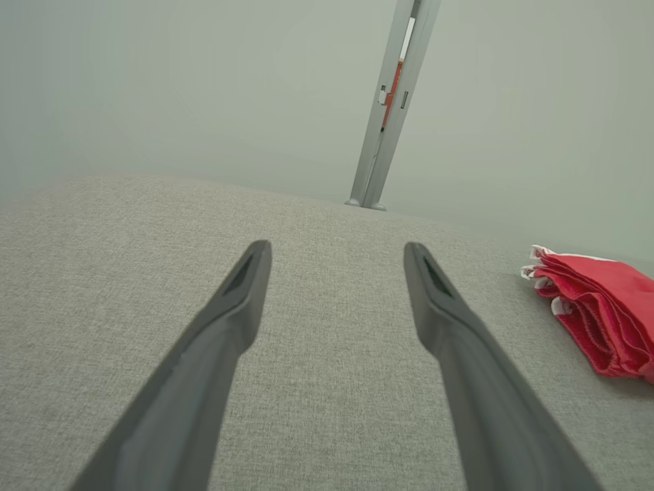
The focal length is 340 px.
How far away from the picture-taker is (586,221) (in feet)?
2.836

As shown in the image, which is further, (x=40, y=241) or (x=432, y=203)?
(x=432, y=203)

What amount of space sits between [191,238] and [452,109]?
62.0 cm

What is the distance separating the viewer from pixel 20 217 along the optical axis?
12.32 inches

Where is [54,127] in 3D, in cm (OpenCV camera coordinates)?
(-58.7, -25.3, 68.4)

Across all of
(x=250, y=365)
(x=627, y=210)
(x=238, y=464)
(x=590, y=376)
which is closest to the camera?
(x=238, y=464)

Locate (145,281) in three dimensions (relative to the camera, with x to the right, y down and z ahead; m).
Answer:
(-0.142, 0.029, 0.260)

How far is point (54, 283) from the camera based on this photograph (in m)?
0.244

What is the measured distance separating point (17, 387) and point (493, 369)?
9.48 inches

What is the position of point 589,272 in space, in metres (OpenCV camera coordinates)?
(0.237, 0.024, 0.294)

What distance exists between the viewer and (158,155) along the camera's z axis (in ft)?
2.385

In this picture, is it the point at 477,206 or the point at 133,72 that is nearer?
the point at 133,72

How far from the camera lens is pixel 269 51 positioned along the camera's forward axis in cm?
62.7

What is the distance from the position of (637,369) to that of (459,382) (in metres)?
0.275

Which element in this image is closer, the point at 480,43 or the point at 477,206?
the point at 480,43

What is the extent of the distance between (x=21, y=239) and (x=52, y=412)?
190mm

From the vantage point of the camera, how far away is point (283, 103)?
68.0 cm

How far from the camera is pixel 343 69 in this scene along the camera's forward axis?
25.53 inches

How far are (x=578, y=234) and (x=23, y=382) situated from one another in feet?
3.654

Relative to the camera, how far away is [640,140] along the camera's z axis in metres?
0.748

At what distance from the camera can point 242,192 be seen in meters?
0.440

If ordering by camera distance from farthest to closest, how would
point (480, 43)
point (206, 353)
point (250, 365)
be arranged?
point (480, 43), point (250, 365), point (206, 353)

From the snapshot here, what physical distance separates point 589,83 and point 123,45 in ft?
3.130
